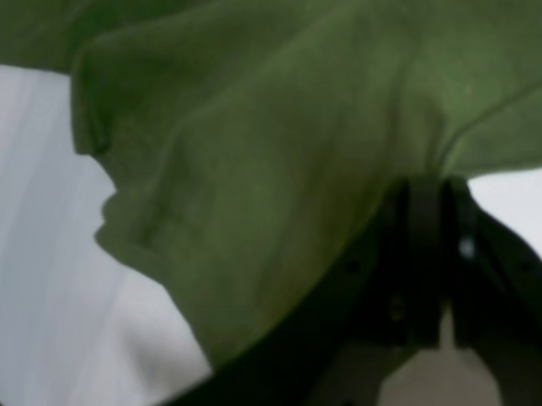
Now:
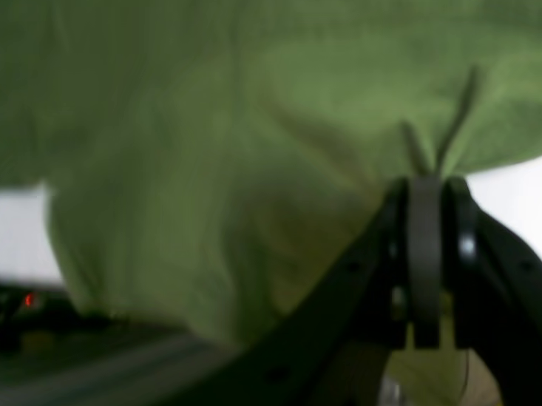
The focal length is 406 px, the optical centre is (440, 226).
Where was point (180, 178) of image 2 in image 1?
out of view
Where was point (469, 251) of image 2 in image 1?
on the gripper
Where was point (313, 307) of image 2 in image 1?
on the gripper
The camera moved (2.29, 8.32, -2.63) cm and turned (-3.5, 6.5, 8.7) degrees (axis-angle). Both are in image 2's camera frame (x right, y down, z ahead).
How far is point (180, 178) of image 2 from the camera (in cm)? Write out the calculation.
Same point in image 1: out of view, so can't triangulate
Depth ≈ 15.7 cm
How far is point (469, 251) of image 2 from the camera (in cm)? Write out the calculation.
Same point in image 1: it moves with the camera, so can't triangulate
Depth ≈ 8.9 cm
